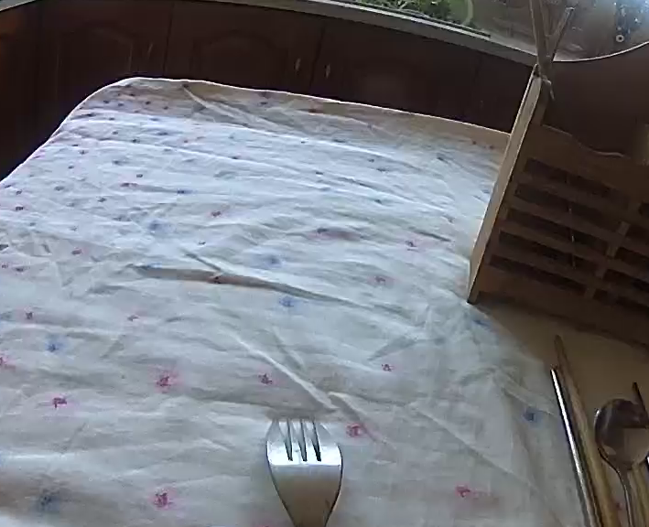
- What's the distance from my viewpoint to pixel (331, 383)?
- about 250 millimeters
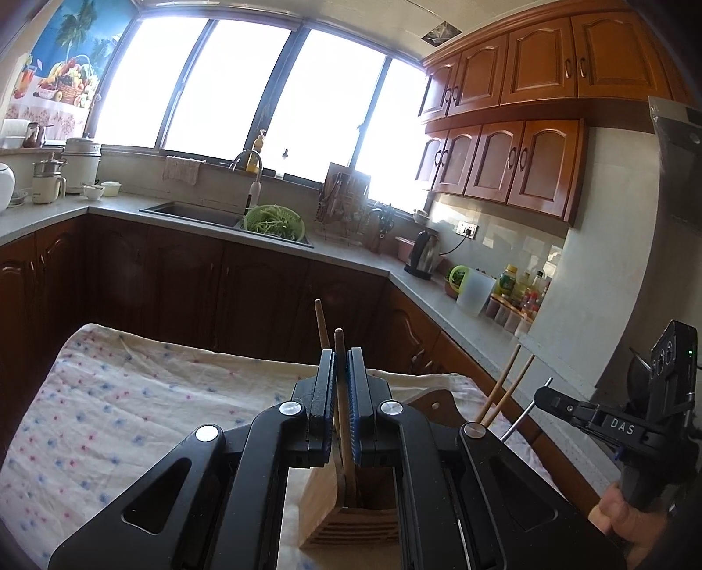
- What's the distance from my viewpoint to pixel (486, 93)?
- about 869 millimeters
